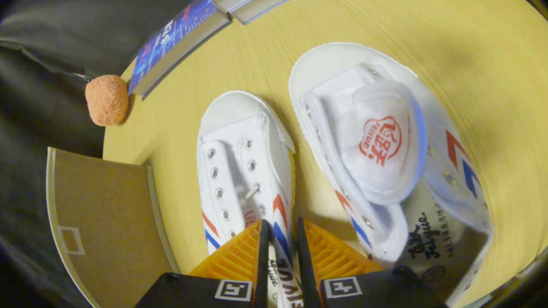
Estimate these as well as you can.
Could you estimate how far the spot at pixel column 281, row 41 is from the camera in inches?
Roughly 8.4 in
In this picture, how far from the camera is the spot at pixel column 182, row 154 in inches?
Roughly 10.6 in
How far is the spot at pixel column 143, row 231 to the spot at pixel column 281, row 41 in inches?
Roughly 13.1 in
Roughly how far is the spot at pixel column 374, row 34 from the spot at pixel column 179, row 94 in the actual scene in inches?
Roughly 11.1 in
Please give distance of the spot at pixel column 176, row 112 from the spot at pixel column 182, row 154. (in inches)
Roughly 3.0 in
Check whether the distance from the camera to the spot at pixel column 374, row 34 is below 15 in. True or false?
True
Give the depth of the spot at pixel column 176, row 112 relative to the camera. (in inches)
Roughly 11.4 in
